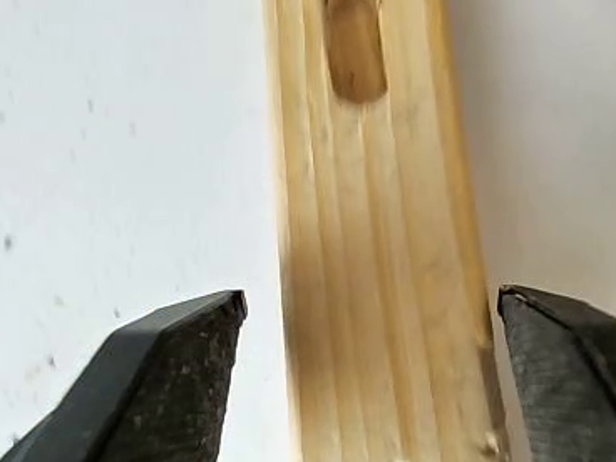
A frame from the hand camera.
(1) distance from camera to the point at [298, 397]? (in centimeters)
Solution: About 10.2 centimeters from the camera.
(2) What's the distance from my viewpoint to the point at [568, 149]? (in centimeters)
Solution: 12.4 centimeters, roughly.
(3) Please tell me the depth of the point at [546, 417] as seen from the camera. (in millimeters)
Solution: The depth is 73 millimeters.
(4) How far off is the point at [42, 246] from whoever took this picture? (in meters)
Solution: Roughly 0.129 meters from the viewpoint.
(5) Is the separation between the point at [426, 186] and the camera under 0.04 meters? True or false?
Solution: false
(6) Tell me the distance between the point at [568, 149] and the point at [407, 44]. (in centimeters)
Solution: roughly 4.8 centimeters
